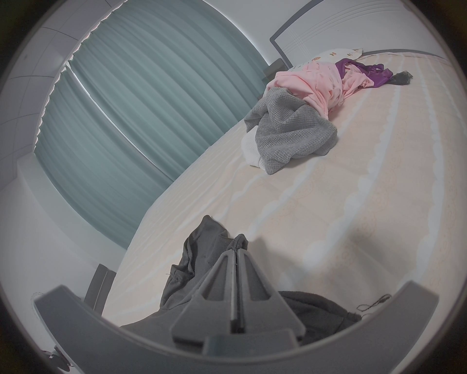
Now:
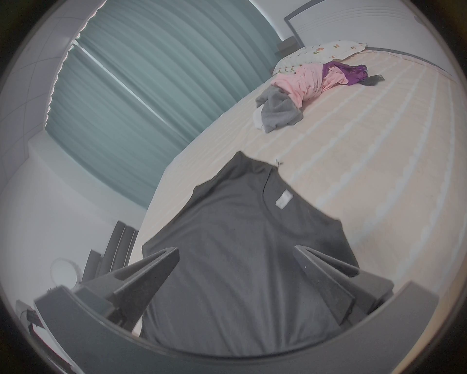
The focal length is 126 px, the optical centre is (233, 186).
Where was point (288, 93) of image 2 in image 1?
[305, 94]
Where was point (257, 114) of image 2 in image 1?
[248, 140]
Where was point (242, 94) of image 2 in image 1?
[231, 125]
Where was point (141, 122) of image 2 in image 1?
[122, 156]
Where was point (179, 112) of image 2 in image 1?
[162, 146]
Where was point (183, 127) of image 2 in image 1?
[167, 164]
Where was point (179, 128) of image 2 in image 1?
[162, 165]
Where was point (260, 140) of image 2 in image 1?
[259, 190]
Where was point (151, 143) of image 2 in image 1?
[134, 180]
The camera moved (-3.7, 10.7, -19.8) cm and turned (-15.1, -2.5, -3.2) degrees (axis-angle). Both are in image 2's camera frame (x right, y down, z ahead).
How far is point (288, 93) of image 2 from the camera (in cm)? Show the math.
In image 1: (305, 94)
Lens distortion: too large to triangulate
Depth ~ 30.7 cm
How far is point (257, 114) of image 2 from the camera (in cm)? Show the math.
In image 1: (248, 140)
Lens distortion: too large to triangulate
Depth ~ 42.3 cm
